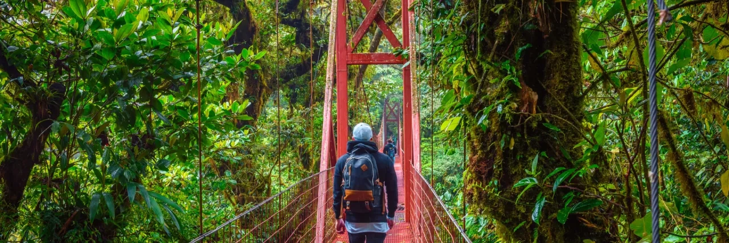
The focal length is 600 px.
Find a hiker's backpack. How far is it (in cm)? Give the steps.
Position in the image: (362, 183)
Edge pixels: (356, 148), (367, 211)
Size in the image = sqrt((367 - 356)^2 + (211 - 148)^2) = 64 px
Real size: about 52.7 cm
Depth = focal length * real size / size in the image = 600 * 52.7 / 64 = 494.1 cm
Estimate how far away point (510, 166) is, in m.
3.386
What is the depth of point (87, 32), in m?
3.533
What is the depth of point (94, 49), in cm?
341.8
